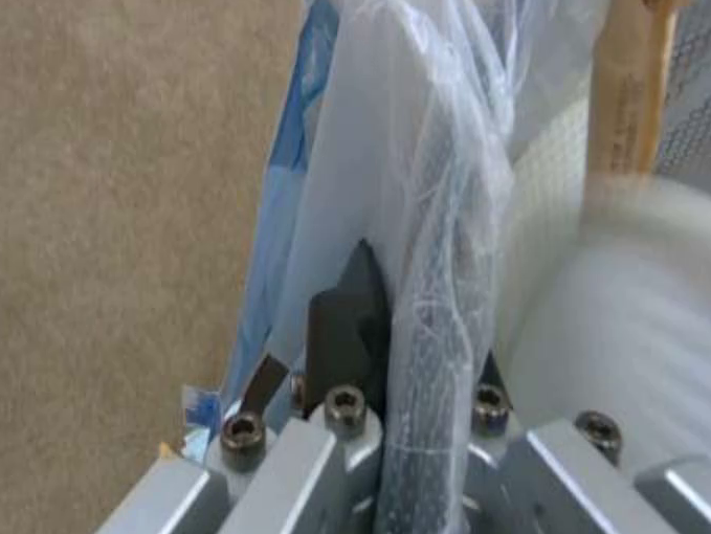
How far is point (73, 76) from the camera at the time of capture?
0.494 m

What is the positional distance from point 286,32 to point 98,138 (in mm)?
255

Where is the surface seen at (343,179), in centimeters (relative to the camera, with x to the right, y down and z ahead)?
(-0.3, -1.8, 14.1)

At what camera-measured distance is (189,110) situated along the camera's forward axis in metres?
0.540

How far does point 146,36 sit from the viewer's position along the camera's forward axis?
545mm

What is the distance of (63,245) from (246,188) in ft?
0.590

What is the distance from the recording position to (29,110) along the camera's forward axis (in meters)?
0.465

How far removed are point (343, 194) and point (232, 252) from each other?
0.385 meters

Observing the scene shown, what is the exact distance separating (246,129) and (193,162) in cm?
7.2

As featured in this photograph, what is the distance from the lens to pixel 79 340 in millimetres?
419

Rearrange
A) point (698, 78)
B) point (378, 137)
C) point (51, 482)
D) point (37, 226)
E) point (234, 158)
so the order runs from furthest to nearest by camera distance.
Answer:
point (234, 158), point (37, 226), point (51, 482), point (698, 78), point (378, 137)

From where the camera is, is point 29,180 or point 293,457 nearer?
point 293,457

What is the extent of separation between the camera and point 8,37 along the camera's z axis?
47.9 centimetres

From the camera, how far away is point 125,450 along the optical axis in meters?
0.407

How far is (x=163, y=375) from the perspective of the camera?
440mm

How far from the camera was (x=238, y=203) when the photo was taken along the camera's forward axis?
529 mm

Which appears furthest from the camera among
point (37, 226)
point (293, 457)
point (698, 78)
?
point (37, 226)

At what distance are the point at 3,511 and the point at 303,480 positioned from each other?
389mm

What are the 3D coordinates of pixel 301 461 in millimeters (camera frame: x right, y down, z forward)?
(-9, 24, 83)

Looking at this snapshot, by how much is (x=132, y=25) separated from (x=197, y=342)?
0.276 meters

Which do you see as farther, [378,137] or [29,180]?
[29,180]

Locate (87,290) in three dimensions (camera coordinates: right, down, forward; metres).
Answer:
(-0.233, 0.015, 0.435)

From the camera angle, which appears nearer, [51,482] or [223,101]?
[51,482]
